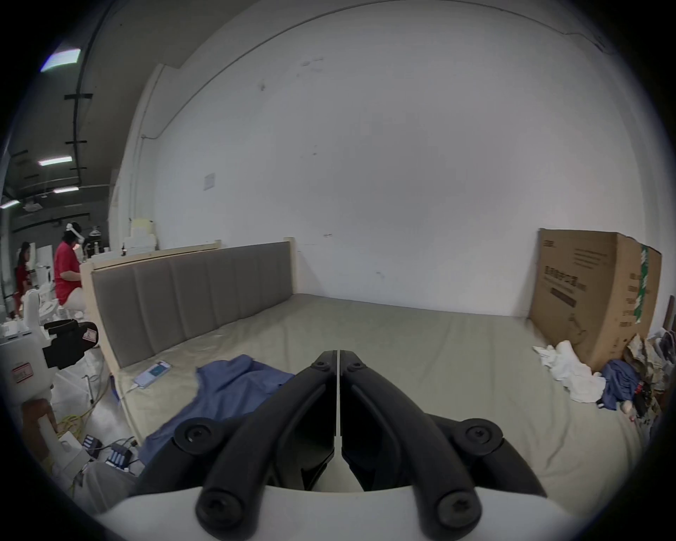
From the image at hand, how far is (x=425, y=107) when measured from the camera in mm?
829

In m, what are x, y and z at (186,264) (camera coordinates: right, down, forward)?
(-0.609, -0.028, 0.659)

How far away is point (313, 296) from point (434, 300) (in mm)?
747

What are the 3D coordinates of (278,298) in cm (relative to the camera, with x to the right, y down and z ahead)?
(-36.9, 17.2, 120.9)

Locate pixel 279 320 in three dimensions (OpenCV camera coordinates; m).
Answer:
(-0.280, 0.237, 0.925)

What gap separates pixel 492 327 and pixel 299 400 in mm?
1037

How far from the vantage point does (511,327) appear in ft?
2.35

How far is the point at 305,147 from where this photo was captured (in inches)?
46.79

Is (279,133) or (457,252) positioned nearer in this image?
(457,252)

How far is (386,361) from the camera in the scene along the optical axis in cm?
60.0

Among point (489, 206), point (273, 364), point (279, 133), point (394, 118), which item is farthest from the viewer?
point (279, 133)

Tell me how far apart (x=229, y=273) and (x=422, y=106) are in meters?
1.39

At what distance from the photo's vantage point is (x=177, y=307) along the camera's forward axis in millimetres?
624

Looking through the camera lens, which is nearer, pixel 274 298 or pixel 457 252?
pixel 457 252

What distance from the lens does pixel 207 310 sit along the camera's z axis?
2.480ft

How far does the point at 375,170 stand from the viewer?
1043 mm

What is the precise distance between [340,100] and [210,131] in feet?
5.22

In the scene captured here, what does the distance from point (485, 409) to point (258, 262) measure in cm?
114.1

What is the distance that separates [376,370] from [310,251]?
0.92 meters

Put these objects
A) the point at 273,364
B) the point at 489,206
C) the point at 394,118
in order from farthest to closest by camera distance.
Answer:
the point at 394,118 → the point at 489,206 → the point at 273,364

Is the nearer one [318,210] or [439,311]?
[439,311]

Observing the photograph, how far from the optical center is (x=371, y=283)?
1181mm

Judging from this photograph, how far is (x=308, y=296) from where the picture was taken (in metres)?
1.32
